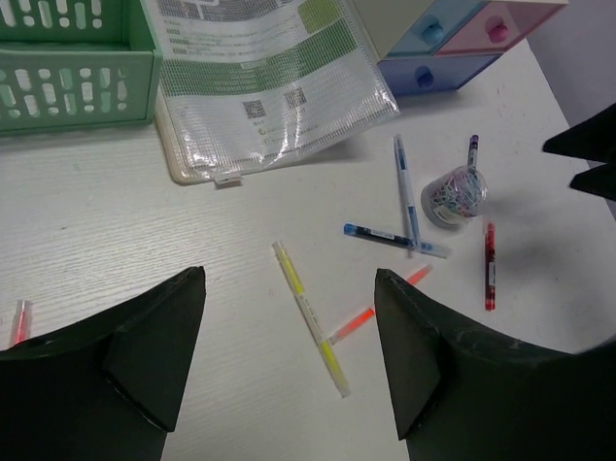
which of the point at [69, 179] and the yellow highlighter at pixel [311, 318] does the camera see from farther away
Return JSON. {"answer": "yellow highlighter at pixel [311, 318]"}
Compute the depth of the point at [142, 285] in camera coordinates. Answer in centimeters. Round it. Return JSON. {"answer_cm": 30}
Camera-to-point at [140, 279] range (centimeters)? Round it. Return JSON. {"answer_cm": 30}
Depth of the point at [506, 37] from the viewer (centimeters)? Round it. Return JSON. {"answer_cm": 43}
Which would the camera see as farther away: the orange highlighter at pixel [362, 318] or the point at [462, 224]? Return JSON. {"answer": "point at [462, 224]"}
depth of the point at [85, 258]
Answer in centimeters. Round it. Return JSON. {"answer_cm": 29}
